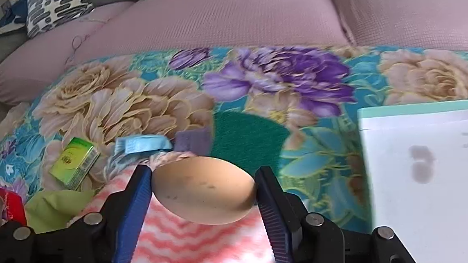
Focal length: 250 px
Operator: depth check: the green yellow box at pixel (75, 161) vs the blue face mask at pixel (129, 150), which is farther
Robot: the green yellow box
